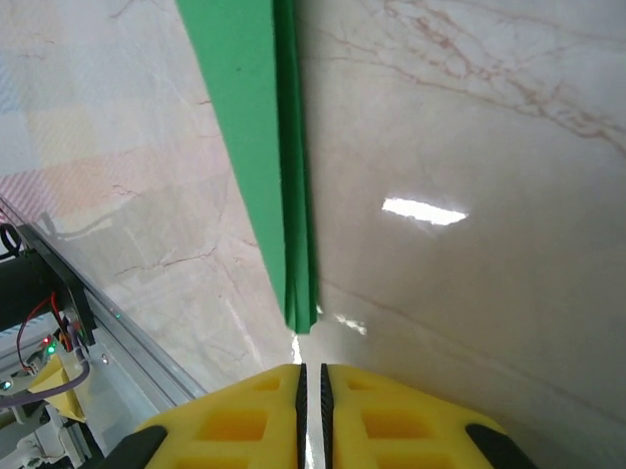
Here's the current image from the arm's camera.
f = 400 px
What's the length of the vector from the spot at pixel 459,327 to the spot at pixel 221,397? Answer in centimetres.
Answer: 5 centimetres
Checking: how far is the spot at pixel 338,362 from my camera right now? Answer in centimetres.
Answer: 10 centimetres
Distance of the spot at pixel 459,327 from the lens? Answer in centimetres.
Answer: 7 centimetres
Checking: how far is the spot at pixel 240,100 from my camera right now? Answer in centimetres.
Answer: 8 centimetres
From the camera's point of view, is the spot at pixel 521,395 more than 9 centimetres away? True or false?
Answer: False
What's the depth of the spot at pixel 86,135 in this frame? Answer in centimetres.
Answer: 18 centimetres
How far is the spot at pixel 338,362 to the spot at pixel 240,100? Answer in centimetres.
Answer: 7 centimetres
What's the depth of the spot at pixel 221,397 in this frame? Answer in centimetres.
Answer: 7 centimetres
